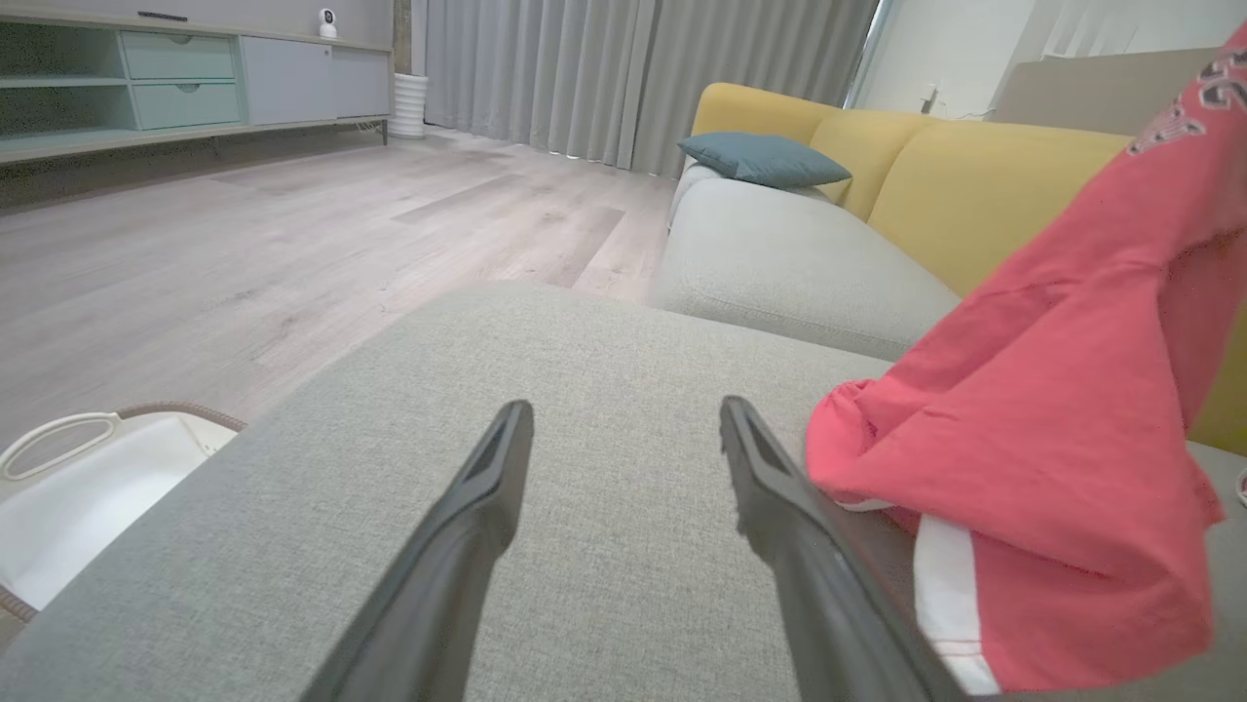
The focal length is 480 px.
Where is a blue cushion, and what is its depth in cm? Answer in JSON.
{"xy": [764, 159], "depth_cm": 162.0}
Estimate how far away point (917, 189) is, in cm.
127.3
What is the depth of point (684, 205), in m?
1.314
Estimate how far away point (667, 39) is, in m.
3.228
